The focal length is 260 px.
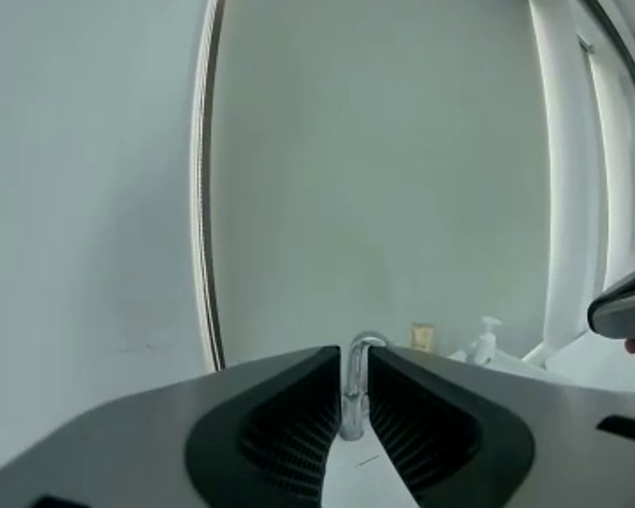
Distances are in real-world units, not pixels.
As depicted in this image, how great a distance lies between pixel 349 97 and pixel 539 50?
1.23 metres

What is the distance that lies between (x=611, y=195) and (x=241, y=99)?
225.0 cm

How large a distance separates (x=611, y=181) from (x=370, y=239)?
1.94 meters

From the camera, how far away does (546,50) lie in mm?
796

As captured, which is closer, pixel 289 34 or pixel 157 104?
pixel 157 104

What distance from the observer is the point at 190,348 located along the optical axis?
46.4 centimetres

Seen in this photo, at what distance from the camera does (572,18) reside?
656 mm

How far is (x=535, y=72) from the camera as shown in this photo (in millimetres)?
821

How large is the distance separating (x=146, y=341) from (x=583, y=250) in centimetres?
159.5

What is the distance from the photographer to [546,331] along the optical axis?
106.1cm

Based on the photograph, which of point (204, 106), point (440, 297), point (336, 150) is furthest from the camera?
point (440, 297)

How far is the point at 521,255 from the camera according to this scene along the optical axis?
918 mm

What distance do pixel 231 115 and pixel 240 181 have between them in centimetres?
14.9

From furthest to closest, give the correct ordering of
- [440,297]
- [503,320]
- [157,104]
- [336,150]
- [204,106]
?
1. [503,320]
2. [440,297]
3. [336,150]
4. [204,106]
5. [157,104]

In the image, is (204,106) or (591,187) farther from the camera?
(591,187)

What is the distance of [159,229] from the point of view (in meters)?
0.41

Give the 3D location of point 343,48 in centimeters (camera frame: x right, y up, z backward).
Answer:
(5.2, 53.1, -56.4)

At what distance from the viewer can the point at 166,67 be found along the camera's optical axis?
1.189 feet

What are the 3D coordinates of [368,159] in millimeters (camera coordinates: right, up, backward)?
(127, 242, -637)

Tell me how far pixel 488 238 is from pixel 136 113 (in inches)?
40.80

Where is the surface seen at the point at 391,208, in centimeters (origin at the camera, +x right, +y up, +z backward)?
(19.6, 12.1, -68.0)

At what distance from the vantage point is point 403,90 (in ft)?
2.08

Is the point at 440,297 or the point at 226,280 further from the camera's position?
the point at 440,297
